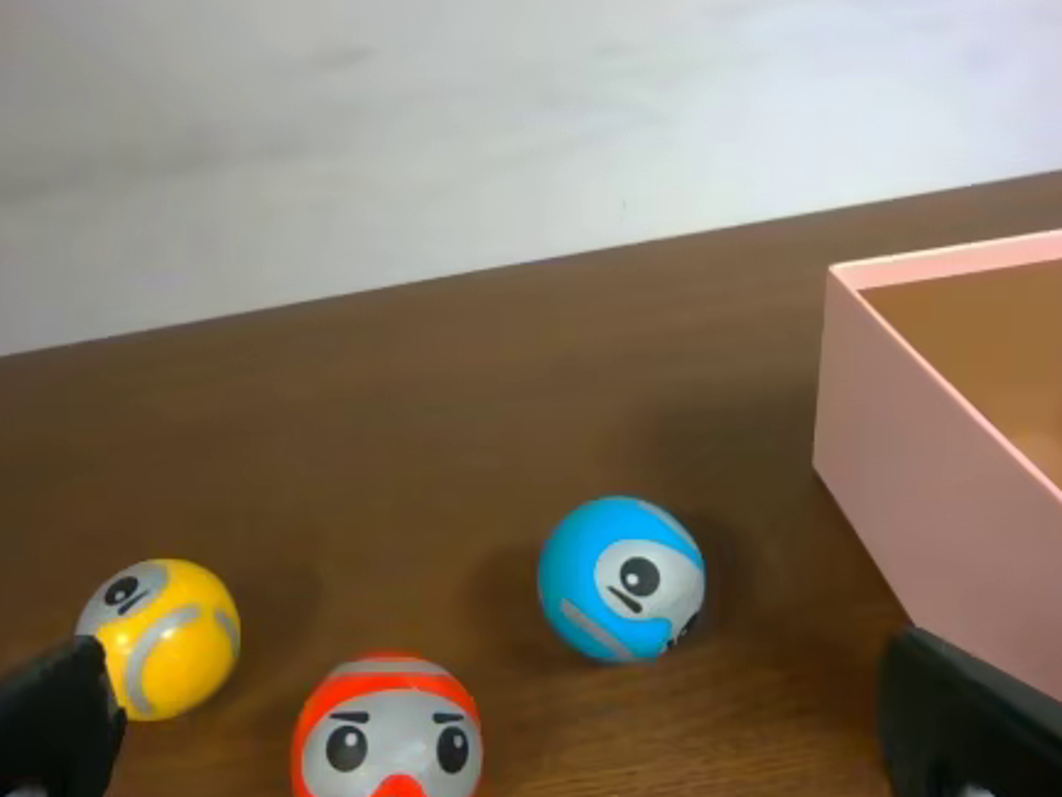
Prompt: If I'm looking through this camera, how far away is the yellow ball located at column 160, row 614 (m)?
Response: 0.277 meters

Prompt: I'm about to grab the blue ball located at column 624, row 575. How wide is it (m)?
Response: 0.054 meters

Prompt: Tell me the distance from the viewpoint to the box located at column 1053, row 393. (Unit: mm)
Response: 353 millimeters

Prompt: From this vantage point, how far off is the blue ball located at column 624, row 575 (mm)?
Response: 263 millimeters

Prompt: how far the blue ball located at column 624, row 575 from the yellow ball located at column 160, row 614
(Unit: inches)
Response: 6.3 inches

